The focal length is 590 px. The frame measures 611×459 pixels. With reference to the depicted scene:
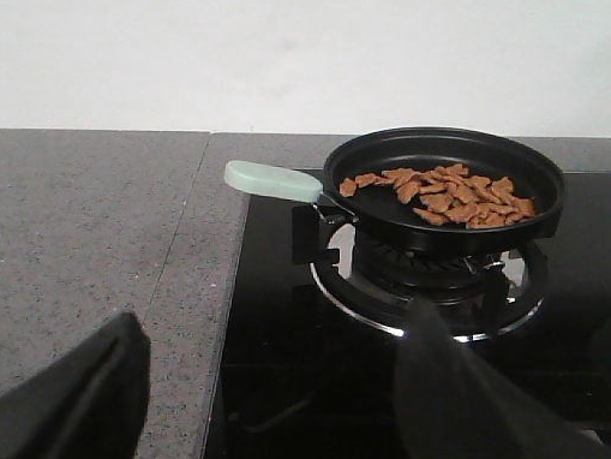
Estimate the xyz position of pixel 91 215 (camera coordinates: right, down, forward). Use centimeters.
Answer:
(-19.6, -1.3, 53.4)

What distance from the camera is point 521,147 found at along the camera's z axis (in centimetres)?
45.6

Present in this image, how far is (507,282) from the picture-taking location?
1.170 feet

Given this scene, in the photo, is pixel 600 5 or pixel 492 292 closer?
pixel 492 292

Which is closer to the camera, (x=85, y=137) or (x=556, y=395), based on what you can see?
(x=556, y=395)

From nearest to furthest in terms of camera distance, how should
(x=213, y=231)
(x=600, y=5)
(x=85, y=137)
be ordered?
(x=213, y=231) < (x=600, y=5) < (x=85, y=137)

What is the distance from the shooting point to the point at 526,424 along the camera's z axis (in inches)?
3.24

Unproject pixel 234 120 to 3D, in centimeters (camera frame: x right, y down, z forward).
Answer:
(-8.4, -12.8, 69.2)

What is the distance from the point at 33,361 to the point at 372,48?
0.462m

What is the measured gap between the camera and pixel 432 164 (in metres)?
0.481

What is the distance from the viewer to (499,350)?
392mm

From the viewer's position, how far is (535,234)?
36.8cm

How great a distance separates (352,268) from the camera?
0.446 m

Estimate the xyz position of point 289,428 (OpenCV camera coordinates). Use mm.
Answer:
(-9, 113, 337)

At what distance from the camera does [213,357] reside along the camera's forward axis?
15.22 inches

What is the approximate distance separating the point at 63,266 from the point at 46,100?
0.968 ft

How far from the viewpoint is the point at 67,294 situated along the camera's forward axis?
0.438 metres

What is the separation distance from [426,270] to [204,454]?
0.188 metres

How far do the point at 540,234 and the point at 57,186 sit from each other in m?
0.445

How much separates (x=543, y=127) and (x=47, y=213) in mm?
547

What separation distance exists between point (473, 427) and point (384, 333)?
12.35 inches

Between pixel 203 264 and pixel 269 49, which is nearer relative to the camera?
pixel 203 264

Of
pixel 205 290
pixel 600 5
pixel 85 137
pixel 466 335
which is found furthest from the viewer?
pixel 85 137
